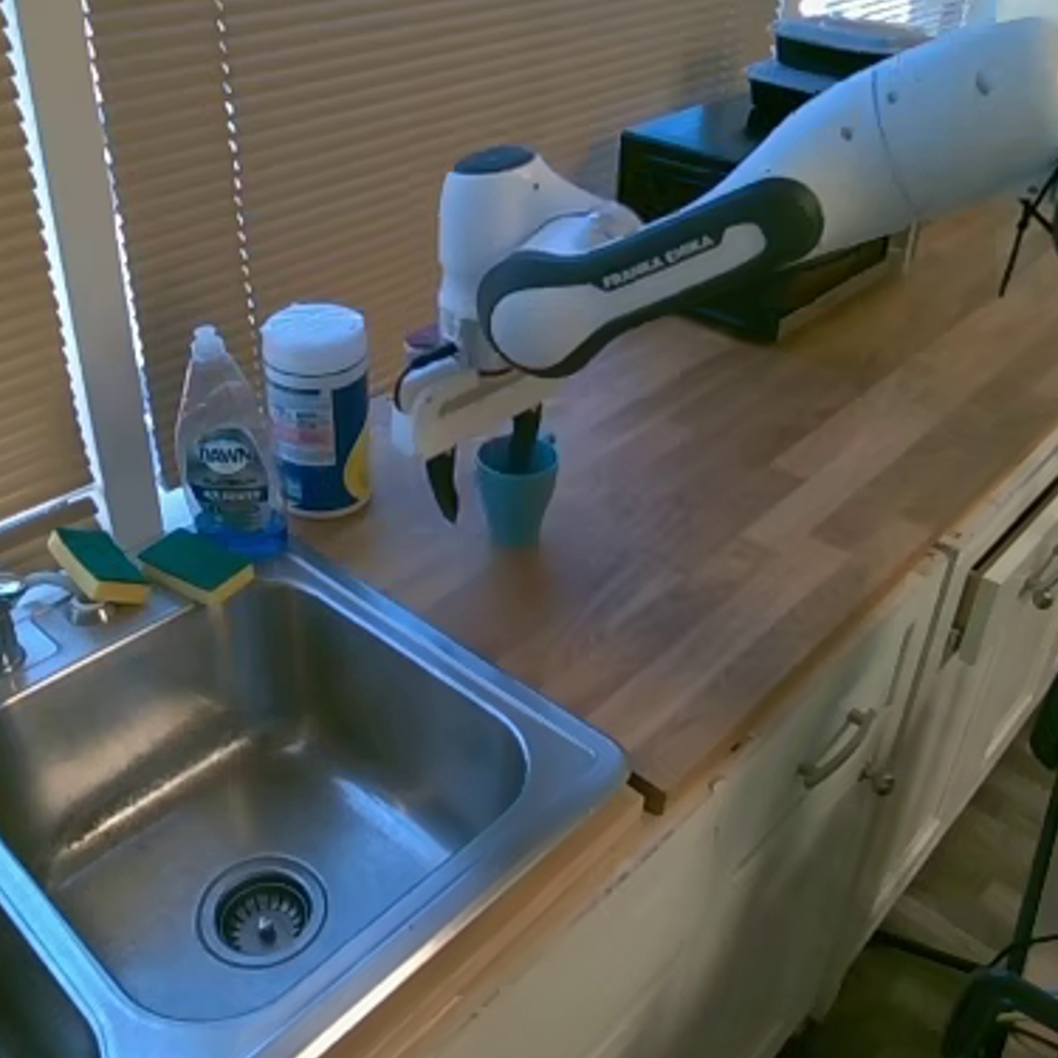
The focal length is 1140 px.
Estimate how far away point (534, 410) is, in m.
1.090
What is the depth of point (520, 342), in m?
0.838
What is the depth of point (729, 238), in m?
0.754
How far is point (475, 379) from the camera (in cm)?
100.3
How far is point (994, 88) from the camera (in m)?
0.678
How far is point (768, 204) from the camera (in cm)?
73.6
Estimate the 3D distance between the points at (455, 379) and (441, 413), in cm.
3.3
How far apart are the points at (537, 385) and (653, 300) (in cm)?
27.8
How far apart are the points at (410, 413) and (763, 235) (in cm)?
34.7
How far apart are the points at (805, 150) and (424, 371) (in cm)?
36.4
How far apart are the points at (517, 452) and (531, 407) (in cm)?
5.3
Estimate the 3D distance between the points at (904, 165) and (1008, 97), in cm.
6.7
